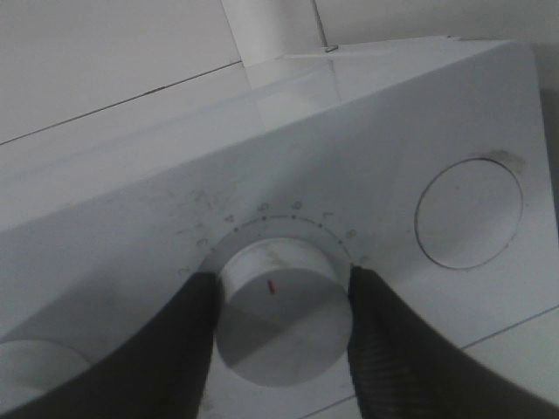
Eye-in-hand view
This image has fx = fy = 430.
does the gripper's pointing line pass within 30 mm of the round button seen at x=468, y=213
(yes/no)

no

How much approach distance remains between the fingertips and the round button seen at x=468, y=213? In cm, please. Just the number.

2.1

